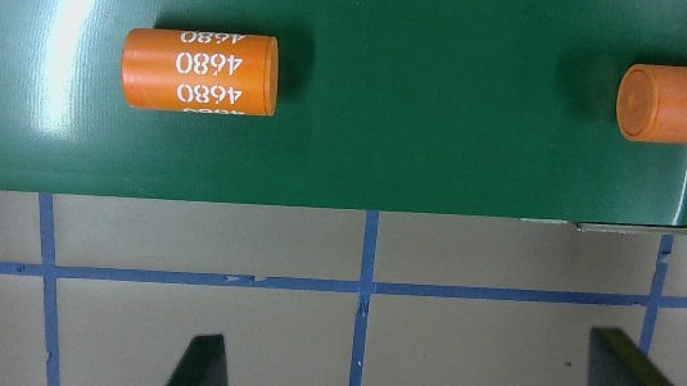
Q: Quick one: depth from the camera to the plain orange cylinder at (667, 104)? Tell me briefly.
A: 33.7 cm from the camera.
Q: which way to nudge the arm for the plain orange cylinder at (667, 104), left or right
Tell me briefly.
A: Looks like right.
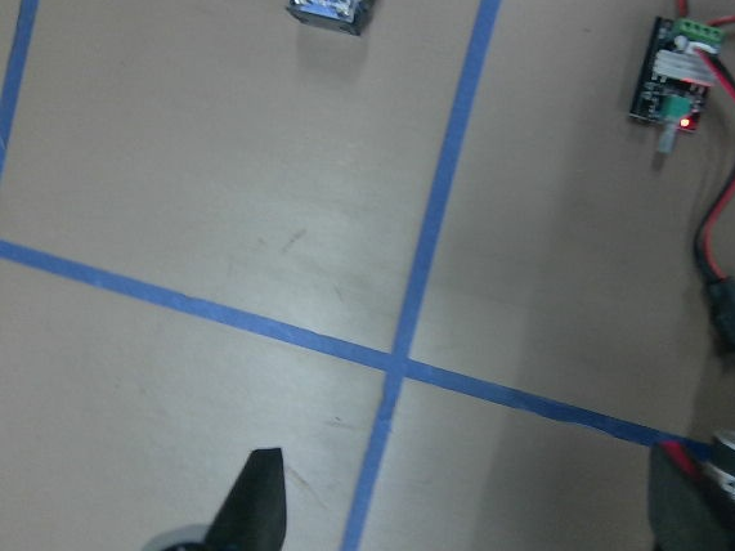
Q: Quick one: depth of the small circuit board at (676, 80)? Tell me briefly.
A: 29.8 cm from the camera.
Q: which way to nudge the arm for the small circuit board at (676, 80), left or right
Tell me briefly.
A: Looks like right.
